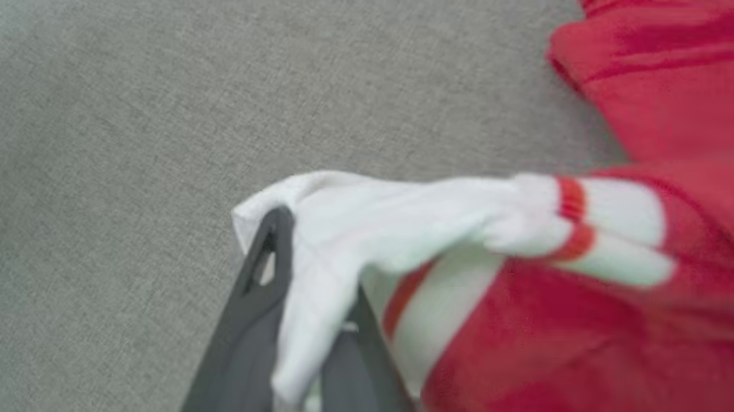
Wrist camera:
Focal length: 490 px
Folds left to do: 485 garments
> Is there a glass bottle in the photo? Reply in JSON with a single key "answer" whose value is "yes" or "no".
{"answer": "no"}
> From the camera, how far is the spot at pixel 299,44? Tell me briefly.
197mm.
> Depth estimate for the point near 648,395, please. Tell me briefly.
Roughly 130mm from the viewpoint.
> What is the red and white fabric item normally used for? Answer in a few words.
Wearing as clothing
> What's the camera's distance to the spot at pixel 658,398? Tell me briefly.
Maybe 130mm.
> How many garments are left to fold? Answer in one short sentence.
There are 485 garments left to fold.
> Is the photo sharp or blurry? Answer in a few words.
Somewhat blurry
